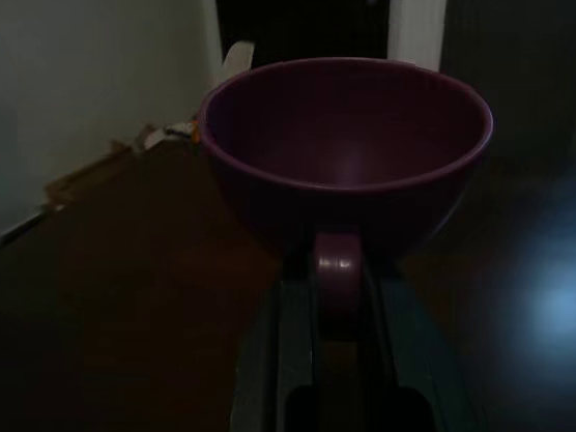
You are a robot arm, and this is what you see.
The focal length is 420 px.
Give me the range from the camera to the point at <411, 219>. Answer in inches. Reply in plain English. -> The distance between the lens and the point at <411, 219> is 4.2 inches.
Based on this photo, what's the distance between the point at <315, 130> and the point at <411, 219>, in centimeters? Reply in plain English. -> The vector from the point at <315, 130> to the point at <411, 219> has a length of 8.5 centimeters.
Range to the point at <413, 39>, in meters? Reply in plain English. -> In this image, the depth of the point at <413, 39> is roughly 1.336 meters.
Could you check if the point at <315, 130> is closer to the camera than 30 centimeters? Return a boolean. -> true
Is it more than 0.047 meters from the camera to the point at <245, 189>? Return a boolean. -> true
